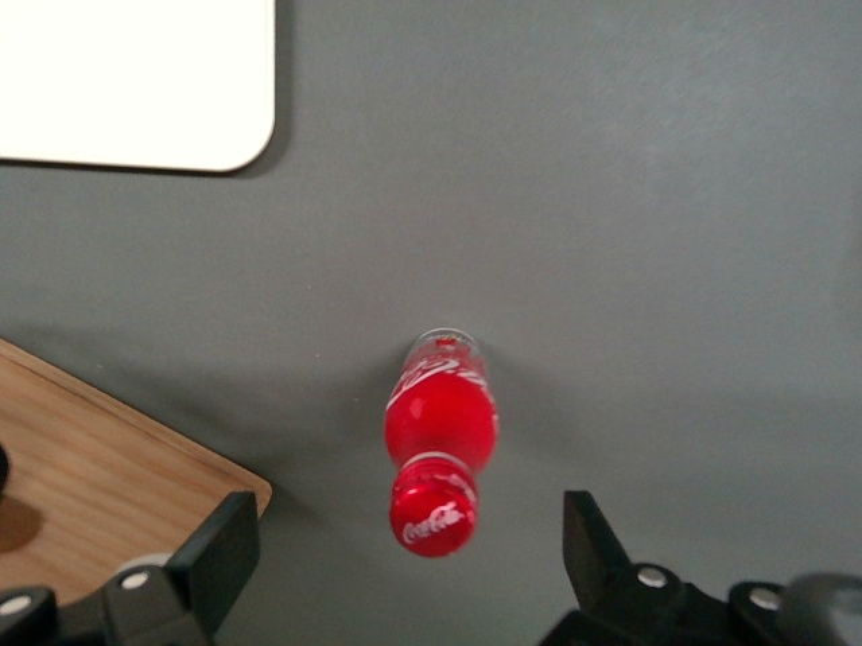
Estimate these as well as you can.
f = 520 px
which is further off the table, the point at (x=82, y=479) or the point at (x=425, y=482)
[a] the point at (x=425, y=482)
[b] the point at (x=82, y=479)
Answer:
[a]
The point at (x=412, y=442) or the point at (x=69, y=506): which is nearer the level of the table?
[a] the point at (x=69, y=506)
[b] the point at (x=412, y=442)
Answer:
[a]
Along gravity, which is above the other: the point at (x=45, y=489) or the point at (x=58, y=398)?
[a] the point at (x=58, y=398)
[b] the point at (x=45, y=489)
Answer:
[b]
